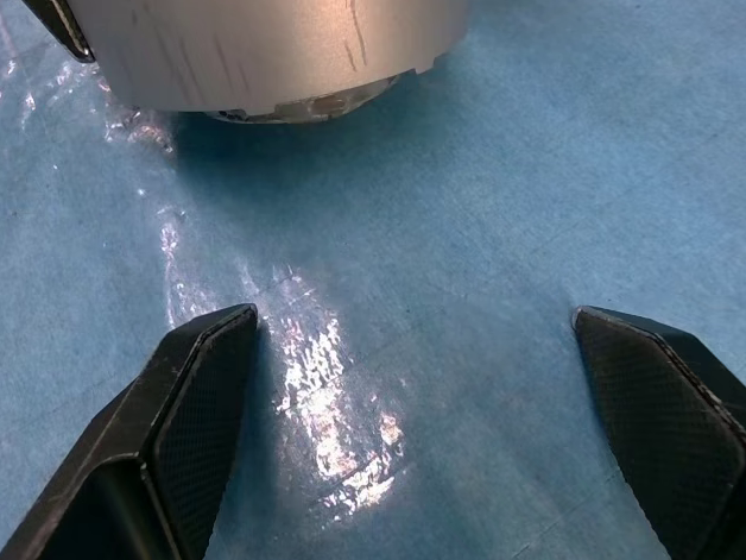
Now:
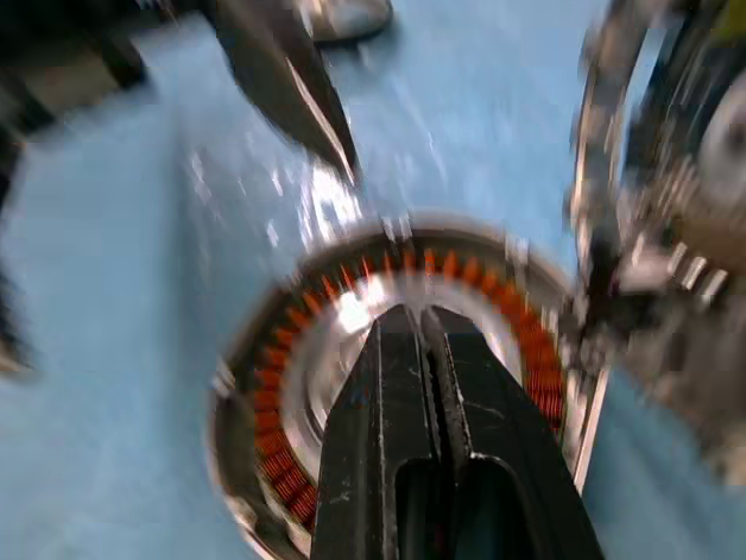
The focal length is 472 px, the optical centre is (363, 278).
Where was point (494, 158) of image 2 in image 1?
out of view
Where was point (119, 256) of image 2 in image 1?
out of view
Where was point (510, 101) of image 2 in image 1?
out of view
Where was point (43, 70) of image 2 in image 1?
out of view
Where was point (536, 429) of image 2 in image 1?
on the gripper
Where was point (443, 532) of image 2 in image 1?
on the gripper
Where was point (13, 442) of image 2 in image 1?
out of view
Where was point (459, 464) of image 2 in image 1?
on the gripper
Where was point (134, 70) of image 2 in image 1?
out of view
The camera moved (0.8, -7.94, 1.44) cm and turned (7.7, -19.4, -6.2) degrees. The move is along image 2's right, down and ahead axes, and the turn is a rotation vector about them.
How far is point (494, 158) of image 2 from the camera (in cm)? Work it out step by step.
In image 1: out of view, so can't triangulate
Estimated depth ≈ 19.3 cm
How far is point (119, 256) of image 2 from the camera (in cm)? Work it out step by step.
In image 1: out of view, so can't triangulate
Estimated depth ≈ 22.0 cm
